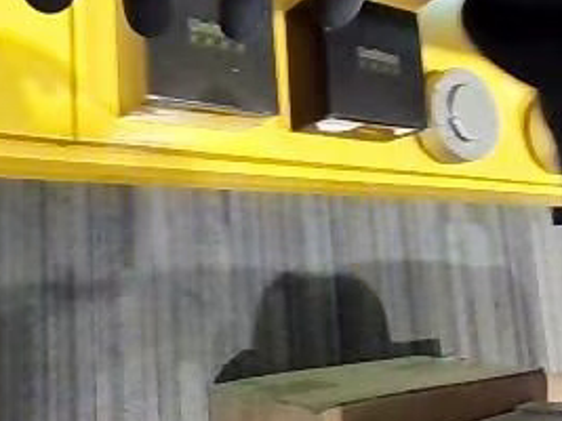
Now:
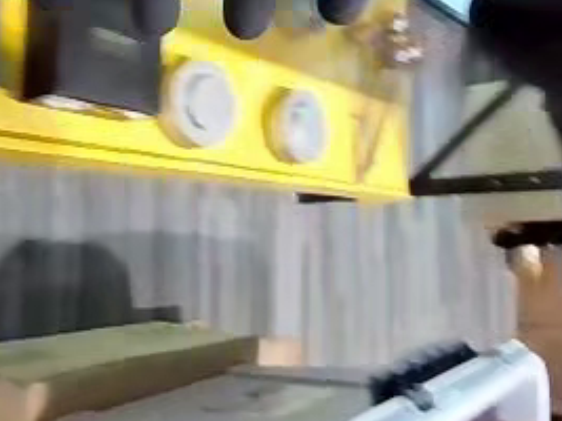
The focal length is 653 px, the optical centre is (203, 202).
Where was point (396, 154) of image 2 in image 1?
out of view
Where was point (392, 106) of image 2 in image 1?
out of view
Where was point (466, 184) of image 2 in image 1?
out of view
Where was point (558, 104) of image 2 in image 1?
on the gripper
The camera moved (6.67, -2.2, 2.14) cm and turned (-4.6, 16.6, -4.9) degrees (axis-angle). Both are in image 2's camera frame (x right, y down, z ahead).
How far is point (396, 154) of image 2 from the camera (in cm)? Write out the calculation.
In image 1: out of view, so can't triangulate
Estimated depth ≈ 91.3 cm
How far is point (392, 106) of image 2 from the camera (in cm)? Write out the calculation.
In image 1: out of view, so can't triangulate
Estimated depth ≈ 89.6 cm
